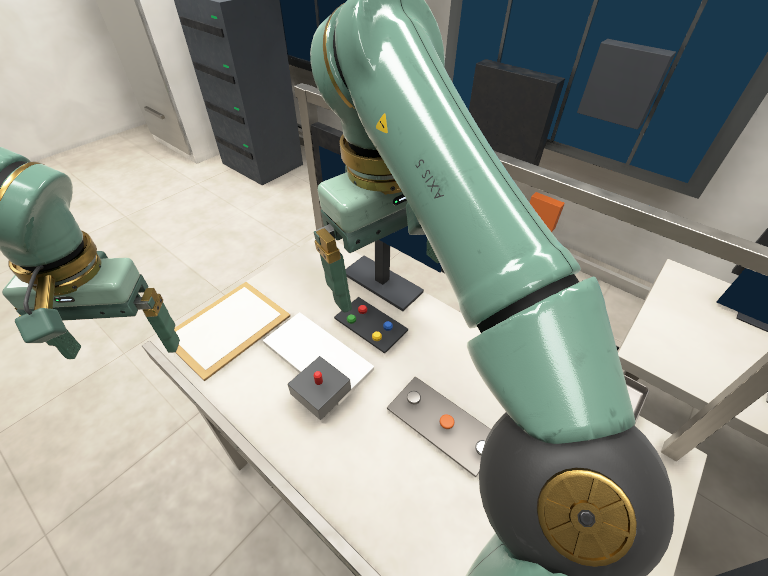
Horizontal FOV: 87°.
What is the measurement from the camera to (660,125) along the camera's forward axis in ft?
6.172

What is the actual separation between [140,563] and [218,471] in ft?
1.262

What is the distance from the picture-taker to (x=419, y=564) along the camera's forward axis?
80.1cm

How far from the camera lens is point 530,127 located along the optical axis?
2155 millimetres

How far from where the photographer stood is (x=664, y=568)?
0.799m

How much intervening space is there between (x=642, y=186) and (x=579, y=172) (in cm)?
35.0

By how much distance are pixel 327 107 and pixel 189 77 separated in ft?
9.204

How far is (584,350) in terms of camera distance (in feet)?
0.632

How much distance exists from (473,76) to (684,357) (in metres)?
1.825

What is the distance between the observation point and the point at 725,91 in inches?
65.91

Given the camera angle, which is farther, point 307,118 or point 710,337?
point 710,337

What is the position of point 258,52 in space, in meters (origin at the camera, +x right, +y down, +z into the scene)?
(-0.856, -1.606, 2.780)

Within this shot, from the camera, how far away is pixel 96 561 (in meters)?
1.515

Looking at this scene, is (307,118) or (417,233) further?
(307,118)

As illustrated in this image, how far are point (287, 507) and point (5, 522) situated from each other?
109.9 cm

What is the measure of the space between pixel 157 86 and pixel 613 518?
393.2cm

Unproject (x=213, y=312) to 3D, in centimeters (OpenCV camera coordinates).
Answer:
(-51.7, 7.4, 123.6)

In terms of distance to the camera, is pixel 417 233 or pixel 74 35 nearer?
pixel 417 233

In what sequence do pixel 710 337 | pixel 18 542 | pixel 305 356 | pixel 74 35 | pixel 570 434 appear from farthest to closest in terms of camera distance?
pixel 74 35
pixel 18 542
pixel 710 337
pixel 305 356
pixel 570 434

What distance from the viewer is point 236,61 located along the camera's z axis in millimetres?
2692

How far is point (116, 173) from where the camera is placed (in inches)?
135.91

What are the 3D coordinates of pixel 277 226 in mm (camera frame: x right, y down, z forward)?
(-772, -446, 2955)

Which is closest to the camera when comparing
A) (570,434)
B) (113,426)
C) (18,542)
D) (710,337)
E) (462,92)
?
(570,434)
